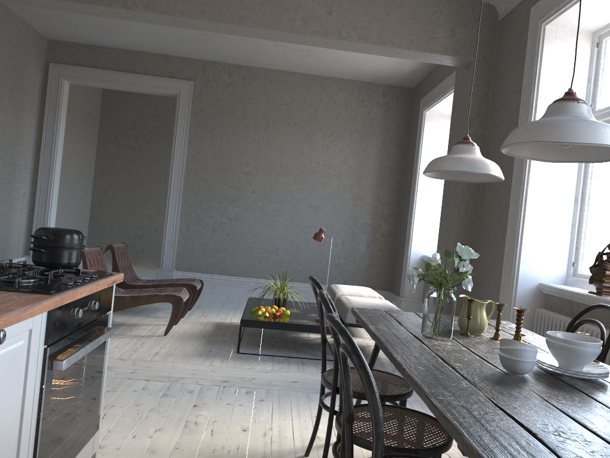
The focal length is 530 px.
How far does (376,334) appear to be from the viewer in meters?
2.20

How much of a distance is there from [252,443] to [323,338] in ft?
2.25

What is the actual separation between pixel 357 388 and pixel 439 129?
515 cm

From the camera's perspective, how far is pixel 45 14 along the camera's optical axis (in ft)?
20.7

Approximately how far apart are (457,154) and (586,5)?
72.9 inches

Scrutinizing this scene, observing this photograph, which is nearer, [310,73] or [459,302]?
[459,302]

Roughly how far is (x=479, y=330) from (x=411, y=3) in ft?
10.9

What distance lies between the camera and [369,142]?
25.3 feet

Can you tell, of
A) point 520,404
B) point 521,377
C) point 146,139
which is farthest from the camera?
point 146,139

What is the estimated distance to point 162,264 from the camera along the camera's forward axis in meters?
7.43

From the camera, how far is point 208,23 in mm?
4536

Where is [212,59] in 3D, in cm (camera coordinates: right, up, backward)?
(-163, 238, -743)

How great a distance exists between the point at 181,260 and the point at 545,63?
542cm

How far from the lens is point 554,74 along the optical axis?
12.6ft

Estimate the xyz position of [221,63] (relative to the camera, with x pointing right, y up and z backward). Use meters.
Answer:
(-1.51, 2.35, -7.49)

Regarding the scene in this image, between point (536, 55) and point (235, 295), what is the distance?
5.15 meters

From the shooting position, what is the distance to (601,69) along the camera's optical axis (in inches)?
149

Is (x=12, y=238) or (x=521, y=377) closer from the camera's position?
(x=521, y=377)

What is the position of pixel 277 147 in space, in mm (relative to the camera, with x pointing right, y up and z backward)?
(-726, 1169, -7587)

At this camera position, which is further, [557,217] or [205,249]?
[205,249]

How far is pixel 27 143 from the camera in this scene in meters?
7.02

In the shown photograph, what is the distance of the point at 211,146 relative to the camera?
295 inches

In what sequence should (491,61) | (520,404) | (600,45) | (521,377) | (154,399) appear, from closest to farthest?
1. (520,404)
2. (521,377)
3. (154,399)
4. (600,45)
5. (491,61)
